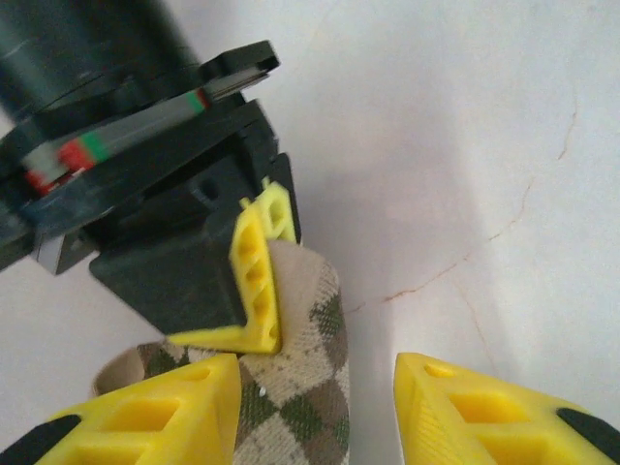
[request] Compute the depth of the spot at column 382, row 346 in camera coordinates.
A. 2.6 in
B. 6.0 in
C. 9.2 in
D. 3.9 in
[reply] B
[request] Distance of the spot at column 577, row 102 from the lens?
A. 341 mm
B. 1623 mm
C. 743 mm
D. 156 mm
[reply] D
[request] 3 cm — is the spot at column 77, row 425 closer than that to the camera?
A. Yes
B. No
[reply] B
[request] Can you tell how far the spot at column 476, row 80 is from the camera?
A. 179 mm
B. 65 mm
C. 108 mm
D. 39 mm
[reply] A
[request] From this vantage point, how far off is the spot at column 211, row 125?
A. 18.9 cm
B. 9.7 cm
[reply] B
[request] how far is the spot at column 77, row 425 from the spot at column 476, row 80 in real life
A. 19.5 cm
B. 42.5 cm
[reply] A
